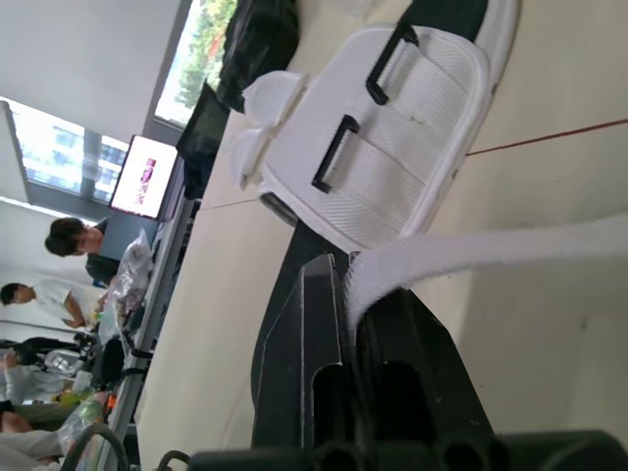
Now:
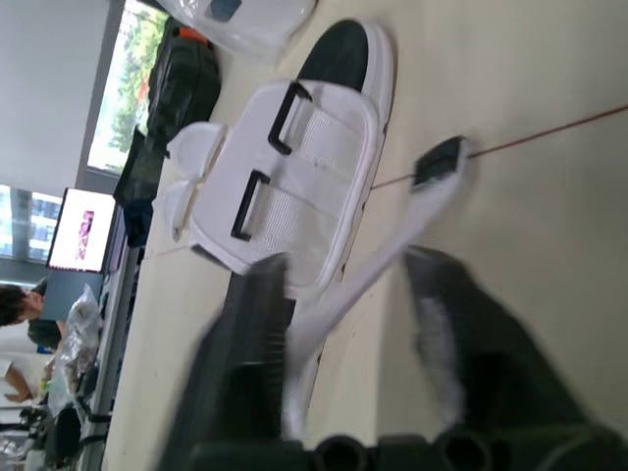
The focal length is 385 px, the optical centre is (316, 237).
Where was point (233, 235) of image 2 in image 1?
[313, 183]
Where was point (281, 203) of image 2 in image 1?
[367, 157]
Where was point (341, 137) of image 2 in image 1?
[444, 92]
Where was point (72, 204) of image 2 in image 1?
[137, 151]
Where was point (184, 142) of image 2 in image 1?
[261, 90]
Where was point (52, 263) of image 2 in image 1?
[114, 204]
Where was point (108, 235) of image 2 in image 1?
[167, 184]
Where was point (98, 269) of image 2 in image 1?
[154, 216]
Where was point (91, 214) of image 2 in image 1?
[153, 162]
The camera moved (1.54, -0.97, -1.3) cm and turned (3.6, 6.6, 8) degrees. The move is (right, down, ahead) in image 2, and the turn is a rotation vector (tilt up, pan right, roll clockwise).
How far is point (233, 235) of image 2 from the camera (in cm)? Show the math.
Same point in image 1: (313, 183)
Lens distortion: small
Without the rotation = (313, 183) rotated by (-3.6, -6.6, -8) degrees = (263, 211)
Disparity in x = 263 - 233 = 30 px
Pixels from centre = 263 - 316 = -53 px
Depth = (focal length * move right - pixels from centre * move ahead) / disparity = (385 * 1.54 - (-53) * (-1.3)) / 30 = (592.9 - 68.9) / 30 = 524 / 30 = 17.5 cm
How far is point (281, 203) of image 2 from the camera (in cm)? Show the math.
Same point in image 1: (367, 157)
Lens distortion: small
Without the rotation = (367, 157) rotated by (-3.6, -6.6, -8) degrees = (312, 179)
Disparity in x = 312 - 281 = 31 px
Pixels from centre = 312 - 316 = -4 px
Depth = (focal length * move right - pixels from centre * move ahead) / disparity = (385 * 1.54 - (-4) * (-1.3)) / 31 = (592.9 - 5.2) / 31 = 587.7 / 31 = 19.0 cm
